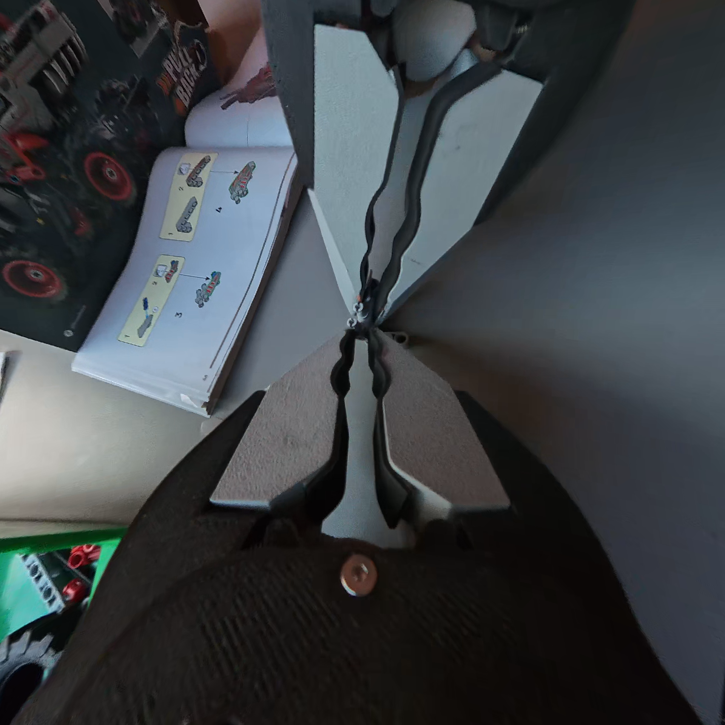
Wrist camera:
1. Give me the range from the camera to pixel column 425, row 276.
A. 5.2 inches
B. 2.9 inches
A
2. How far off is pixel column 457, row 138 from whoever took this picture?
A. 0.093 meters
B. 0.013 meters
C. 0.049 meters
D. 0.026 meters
A
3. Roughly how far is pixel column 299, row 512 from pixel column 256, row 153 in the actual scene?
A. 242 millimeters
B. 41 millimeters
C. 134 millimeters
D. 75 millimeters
A
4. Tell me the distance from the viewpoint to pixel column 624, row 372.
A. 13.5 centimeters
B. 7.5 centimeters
A
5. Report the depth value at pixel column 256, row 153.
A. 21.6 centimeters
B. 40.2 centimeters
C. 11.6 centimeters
A
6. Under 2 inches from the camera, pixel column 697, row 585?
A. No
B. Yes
A
